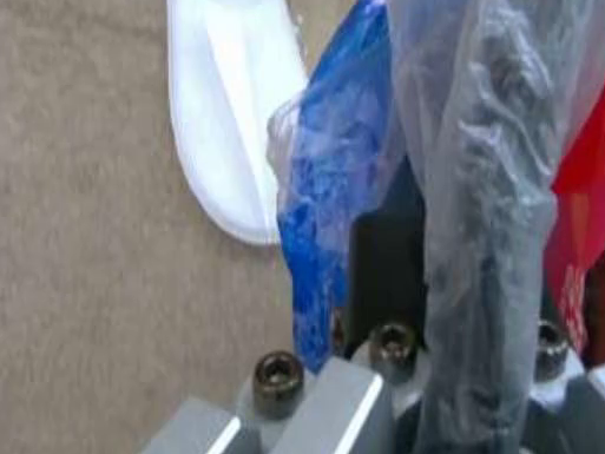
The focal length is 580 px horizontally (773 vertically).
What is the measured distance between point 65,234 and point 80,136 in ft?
0.16

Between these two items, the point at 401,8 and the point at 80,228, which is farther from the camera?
the point at 80,228

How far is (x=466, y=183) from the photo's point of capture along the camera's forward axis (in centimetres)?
9.1

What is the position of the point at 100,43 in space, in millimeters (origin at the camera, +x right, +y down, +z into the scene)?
(-132, -92, 399)

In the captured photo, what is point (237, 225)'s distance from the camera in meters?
0.39

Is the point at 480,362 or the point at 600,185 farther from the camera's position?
the point at 600,185

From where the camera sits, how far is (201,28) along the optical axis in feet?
1.38

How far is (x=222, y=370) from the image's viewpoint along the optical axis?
365 mm

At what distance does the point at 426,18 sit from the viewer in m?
0.12

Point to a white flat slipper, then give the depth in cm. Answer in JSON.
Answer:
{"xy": [225, 120], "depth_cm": 40.7}

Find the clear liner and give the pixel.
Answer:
(508, 131)

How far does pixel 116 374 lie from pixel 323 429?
0.29 m

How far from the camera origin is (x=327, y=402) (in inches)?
3.34

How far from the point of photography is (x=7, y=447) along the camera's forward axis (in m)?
0.32

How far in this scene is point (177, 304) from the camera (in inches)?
14.45

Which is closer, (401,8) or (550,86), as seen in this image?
(550,86)

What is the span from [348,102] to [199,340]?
0.768ft

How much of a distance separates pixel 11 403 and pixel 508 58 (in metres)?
0.31

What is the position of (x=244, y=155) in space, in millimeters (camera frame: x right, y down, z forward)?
(-38, -38, 405)
